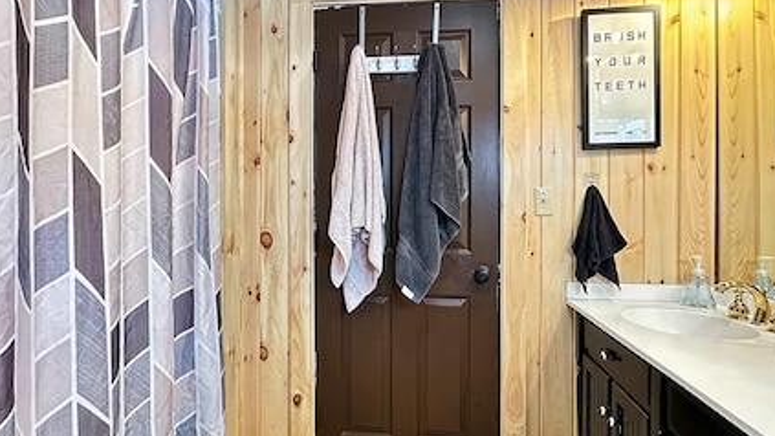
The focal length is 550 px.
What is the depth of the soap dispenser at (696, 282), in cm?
205.9
